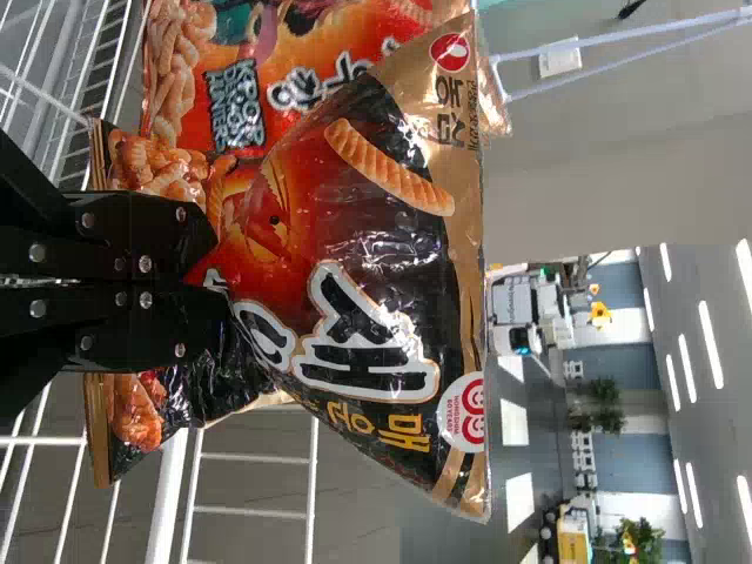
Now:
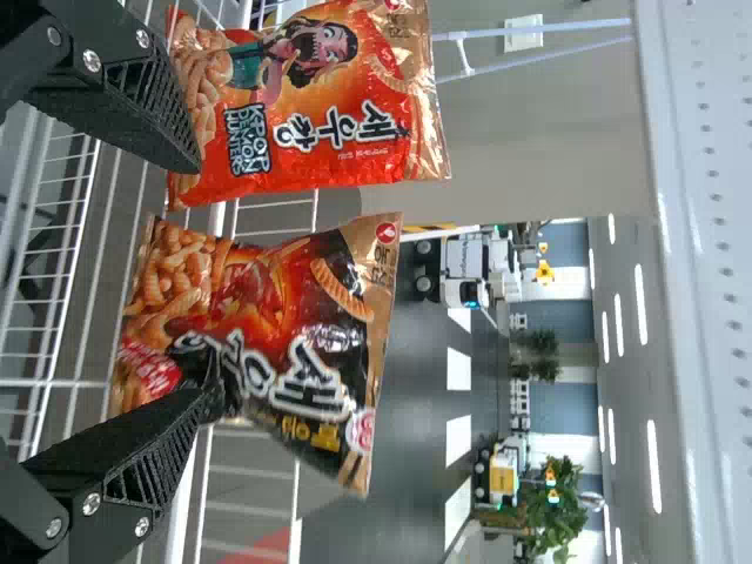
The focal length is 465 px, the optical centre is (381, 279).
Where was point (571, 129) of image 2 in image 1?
[622, 148]
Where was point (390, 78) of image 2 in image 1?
[417, 9]
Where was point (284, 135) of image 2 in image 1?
[282, 96]
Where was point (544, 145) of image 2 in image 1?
[593, 168]
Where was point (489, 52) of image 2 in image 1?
[525, 78]
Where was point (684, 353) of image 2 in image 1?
out of view
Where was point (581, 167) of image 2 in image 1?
[635, 190]
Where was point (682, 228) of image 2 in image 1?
out of view
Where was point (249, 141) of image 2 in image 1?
[237, 107]
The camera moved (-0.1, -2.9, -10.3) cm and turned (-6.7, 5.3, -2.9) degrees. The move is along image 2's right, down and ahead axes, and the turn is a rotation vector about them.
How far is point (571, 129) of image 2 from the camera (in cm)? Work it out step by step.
In image 1: (622, 148)
Lens distortion: small
Without the rotation = (622, 148) rotated by (6.7, -5.3, 2.9) degrees = (585, 106)
Shift in y = 106 - 129 = -23 px
Pixels from centre = 106 - 279 = -173 px
Depth = (focal length · move down - pixels from centre · move ahead) / shift = (465 · (-2.9) - (-173) · (-10.3)) / (-23) = (-1348.5 - 1781.9) / (-23) = -3130.4 / (-23) = 136.1 cm
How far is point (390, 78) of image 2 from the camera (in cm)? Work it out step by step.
In image 1: (417, 9)
Lens distortion: small
Without the rotation = (417, 9) rotated by (6.7, -5.3, 2.9) degrees = (391, -67)
Shift in y = -67 - 78 = -145 px
Pixels from centre = -67 - 279 = -346 px
Depth = (focal length · move down - pixels from centre · move ahead) / shift = (465 · (-2.9) - (-346) · (-10.3)) / (-145) = (-1348.5 - 3563.8) / (-145) = -4912.3 / (-145) = 33.9 cm
